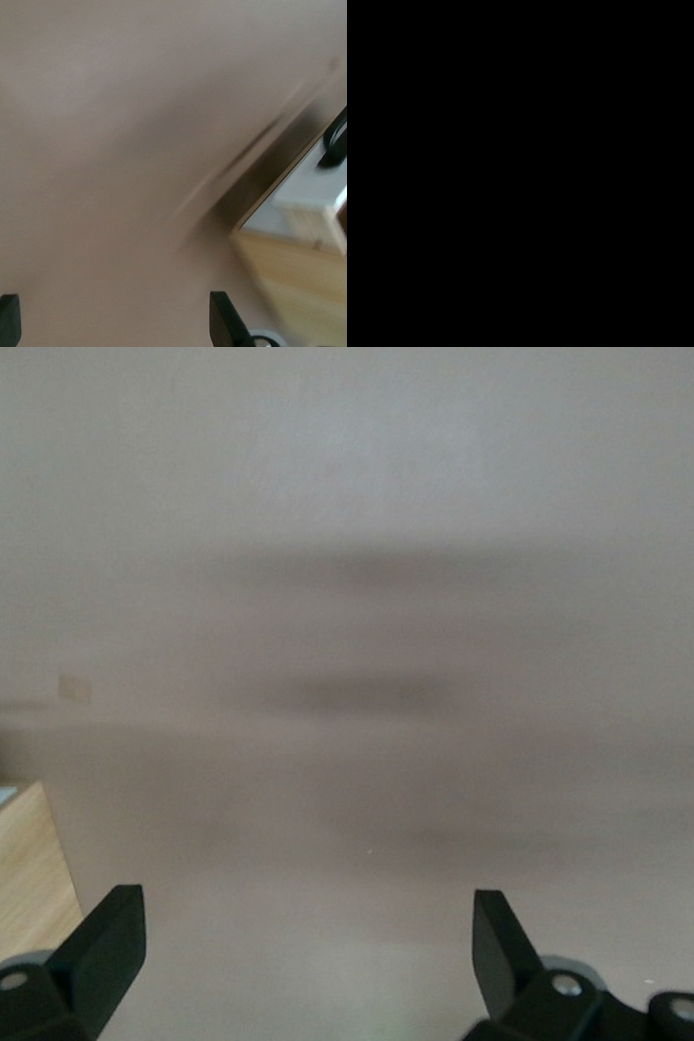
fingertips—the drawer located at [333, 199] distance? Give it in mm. 290 mm in a straight line.
